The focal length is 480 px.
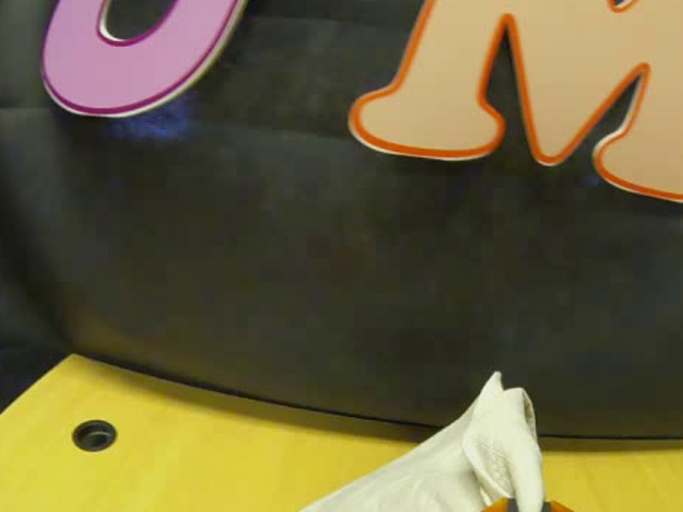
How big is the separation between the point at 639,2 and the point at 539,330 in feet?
1.15

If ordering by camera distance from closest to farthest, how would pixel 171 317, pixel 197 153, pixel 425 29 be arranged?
pixel 425 29
pixel 197 153
pixel 171 317

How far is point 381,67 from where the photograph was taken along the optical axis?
1.072ft

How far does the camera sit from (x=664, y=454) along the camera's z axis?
403mm

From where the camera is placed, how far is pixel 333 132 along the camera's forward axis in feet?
1.14

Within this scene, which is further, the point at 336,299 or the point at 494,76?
the point at 336,299

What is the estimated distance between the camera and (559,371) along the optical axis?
1.337 ft

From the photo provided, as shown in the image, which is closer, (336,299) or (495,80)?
(495,80)

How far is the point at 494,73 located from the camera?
12.45 inches

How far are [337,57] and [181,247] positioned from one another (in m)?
0.22

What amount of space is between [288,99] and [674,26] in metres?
0.32

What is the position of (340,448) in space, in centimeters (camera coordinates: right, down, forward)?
(-1.4, 21.8, 44.6)

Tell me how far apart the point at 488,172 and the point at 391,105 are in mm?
97

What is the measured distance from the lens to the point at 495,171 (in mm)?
346

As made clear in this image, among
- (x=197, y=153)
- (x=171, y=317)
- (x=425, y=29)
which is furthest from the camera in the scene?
(x=171, y=317)

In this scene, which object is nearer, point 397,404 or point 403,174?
point 403,174

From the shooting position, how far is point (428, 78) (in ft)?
1.06

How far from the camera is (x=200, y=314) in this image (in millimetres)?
432

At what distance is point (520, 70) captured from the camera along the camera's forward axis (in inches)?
12.30

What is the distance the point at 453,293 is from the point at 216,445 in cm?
29.8

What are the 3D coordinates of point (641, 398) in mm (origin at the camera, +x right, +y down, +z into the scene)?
(316, 179, 406)

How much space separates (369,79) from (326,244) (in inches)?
5.88

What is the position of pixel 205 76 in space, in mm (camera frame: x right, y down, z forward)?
(-123, -157, 341)
